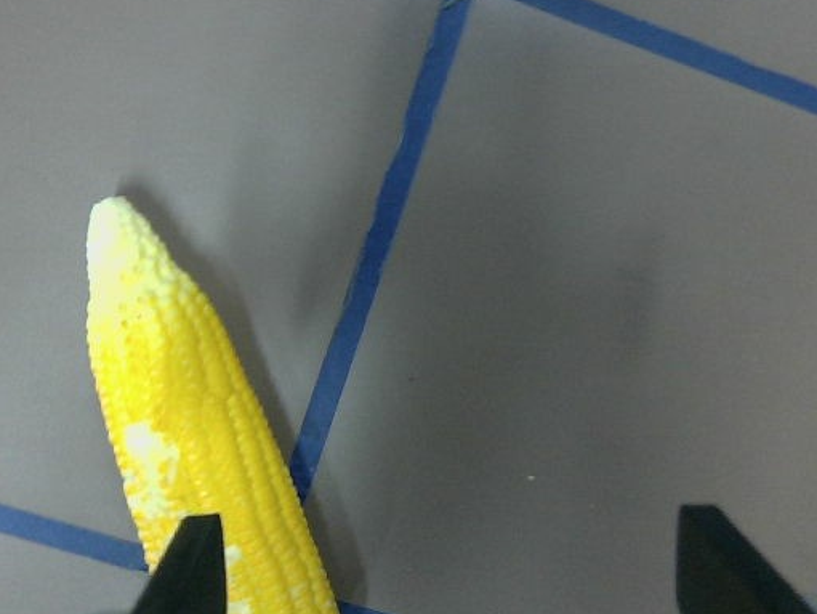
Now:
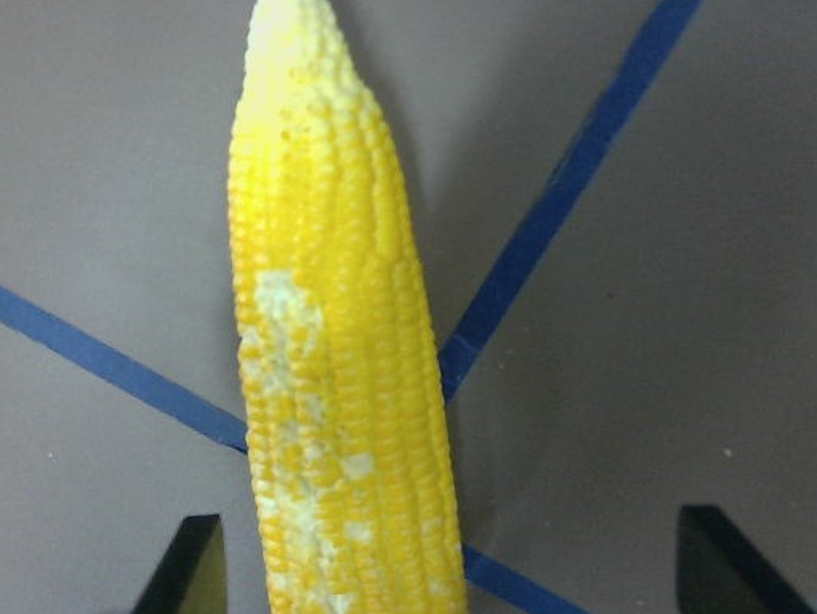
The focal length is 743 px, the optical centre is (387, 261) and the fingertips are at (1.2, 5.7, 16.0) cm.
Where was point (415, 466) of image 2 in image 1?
[276, 545]
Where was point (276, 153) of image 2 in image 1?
[120, 337]
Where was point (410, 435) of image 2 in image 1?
[267, 522]
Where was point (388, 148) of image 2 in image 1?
[207, 313]
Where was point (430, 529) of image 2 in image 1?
[299, 593]
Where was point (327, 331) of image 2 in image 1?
[184, 460]
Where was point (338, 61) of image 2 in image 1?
[156, 259]
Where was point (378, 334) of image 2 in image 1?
[225, 452]
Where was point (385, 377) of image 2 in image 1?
[236, 483]
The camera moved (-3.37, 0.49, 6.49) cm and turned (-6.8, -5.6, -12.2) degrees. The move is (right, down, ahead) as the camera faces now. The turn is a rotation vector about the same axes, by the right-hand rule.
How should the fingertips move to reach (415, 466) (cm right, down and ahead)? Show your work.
In image 1: (276, 545)
Lens distortion: small
Corrected for the turn = (276, 545) rotated by (6.8, 5.6, 12.2) degrees = (306, 425)
Disparity in x = 306 - 415 = -109 px
Pixels from centre = 306 - 387 = -81 px
Depth = (focal length × move right - pixels from centre × move ahead) / disparity = (743 × (-3.37) - (-81) × 6.49) / (-109) = (-2503.91 - (-525.69)) / (-109) = -1978.22 / (-109) = 18.1 cm
Right of the camera = (x - centre x) × depth / focal length = (415 - 387) × 18.1 / 743 = 0.7 cm
Down from the camera = (y - centre y) × depth / focal length = (466 - 261) × 18.1 / 743 = 5.0 cm
From the fingertips = (right, down, depth) - fingertips = (0.7, 5.0, 18.1) - (1.2, 5.7, 16.0) = (-0.5, -0.7, 2.1) cm
Between the fingers? no
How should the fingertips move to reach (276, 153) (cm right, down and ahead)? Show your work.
In image 1: (120, 337)
Lens distortion: small
Corrected for the turn = (120, 337) rotated by (6.8, 5.6, 12.2) degrees = (199, 199)
Disparity in x = 199 - 276 = -77 px
Pixels from centre = 199 - 387 = -188 px
Depth = (focal length × move right - pixels from centre × move ahead) / disparity = (743 × (-3.37) - (-188) × 6.49) / (-77) = (-2503.91 - (-1220.12)) / (-77) = -1283.79 / (-77) = 16.7 cm
Right of the camera = (x - centre x) × depth / focal length = (276 - 387) × 16.7 / 743 = -2.5 cm
Down from the camera = (y - centre y) × depth / focal length = (153 - 261) × 16.7 / 743 = -2.4 cm
From the fingertips = (right, down, depth) - fingertips = (-2.5, -2.4, 16.7) - (1.2, 5.7, 16.0) = (-3.7, -8.1, 0.7) cm
Between the fingers? no
